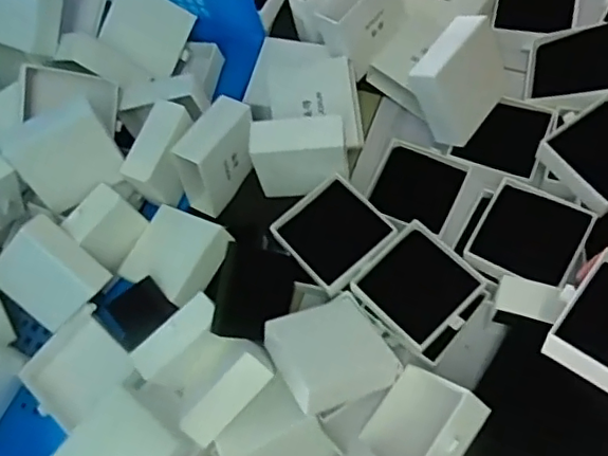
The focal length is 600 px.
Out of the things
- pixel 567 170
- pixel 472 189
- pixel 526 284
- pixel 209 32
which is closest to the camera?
pixel 526 284

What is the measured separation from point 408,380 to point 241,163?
286 millimetres

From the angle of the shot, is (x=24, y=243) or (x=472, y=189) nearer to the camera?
(x=24, y=243)

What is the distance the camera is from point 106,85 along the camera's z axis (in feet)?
2.002

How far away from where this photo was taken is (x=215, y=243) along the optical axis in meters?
0.593

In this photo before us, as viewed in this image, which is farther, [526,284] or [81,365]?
[81,365]

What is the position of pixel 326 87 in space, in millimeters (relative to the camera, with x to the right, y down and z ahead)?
(24, -150, 639)

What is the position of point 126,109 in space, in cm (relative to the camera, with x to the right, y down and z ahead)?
(-18.6, -12.4, 62.7)

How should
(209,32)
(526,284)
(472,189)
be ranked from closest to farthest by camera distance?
(526,284), (472,189), (209,32)

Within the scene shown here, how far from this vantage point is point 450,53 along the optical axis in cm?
57.3

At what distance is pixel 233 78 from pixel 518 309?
0.458m

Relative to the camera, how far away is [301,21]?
2.324 feet

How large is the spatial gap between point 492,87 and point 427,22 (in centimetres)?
11.3

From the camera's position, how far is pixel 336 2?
63.6cm

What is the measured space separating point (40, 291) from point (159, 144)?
0.600ft

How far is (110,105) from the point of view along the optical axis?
61.7 cm

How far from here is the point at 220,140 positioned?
0.627 meters

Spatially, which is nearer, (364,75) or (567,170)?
(567,170)

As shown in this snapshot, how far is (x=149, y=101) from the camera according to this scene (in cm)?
61.7

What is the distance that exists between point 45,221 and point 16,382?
0.558 feet

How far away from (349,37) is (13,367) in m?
0.483

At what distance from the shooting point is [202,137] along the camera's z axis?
0.641 metres

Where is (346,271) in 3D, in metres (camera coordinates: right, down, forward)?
(0.040, 0.041, 0.559)
